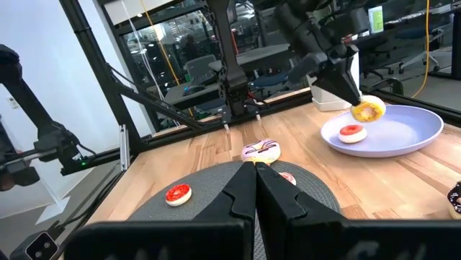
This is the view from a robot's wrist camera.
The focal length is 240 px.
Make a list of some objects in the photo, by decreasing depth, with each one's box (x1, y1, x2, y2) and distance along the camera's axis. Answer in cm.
1. gray office chair: [395, 0, 452, 74], 322.7 cm
2. gray round placemat: [129, 161, 340, 259], 47.0 cm
3. pink striped donut: [241, 139, 281, 165], 46.7 cm
4. red frosted donut: [338, 125, 367, 144], 43.9 cm
5. purple plate: [321, 105, 444, 157], 43.7 cm
6. red frosted donut: [166, 184, 192, 207], 42.8 cm

